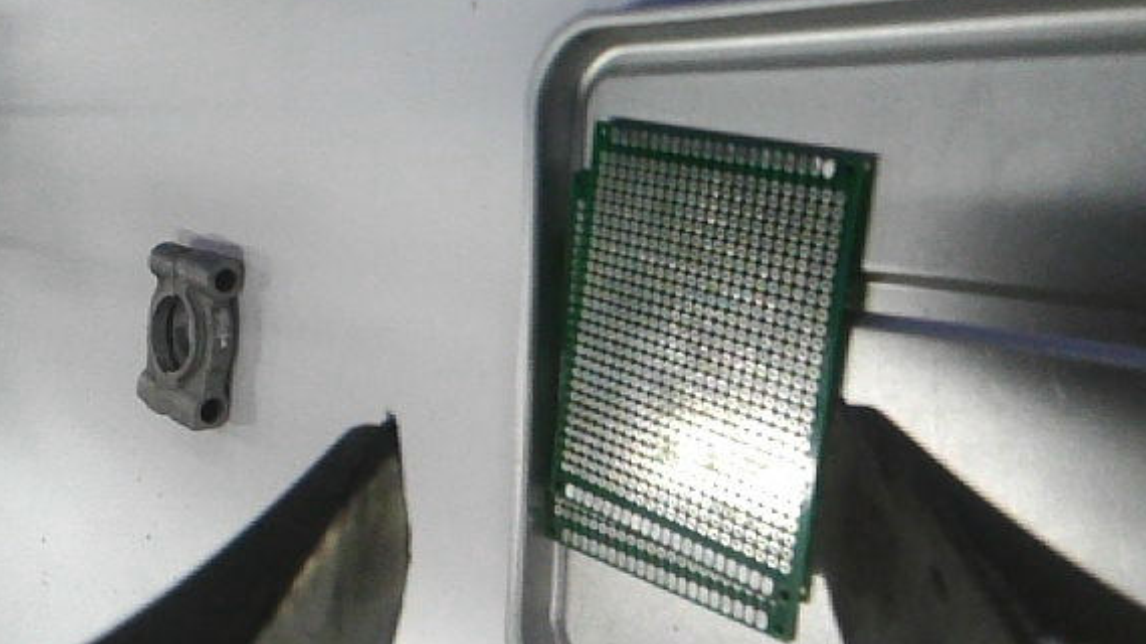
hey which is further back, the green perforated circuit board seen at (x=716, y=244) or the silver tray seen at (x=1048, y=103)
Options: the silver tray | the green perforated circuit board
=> the green perforated circuit board
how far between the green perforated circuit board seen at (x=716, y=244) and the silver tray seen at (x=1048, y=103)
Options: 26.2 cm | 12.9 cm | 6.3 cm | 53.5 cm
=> 6.3 cm
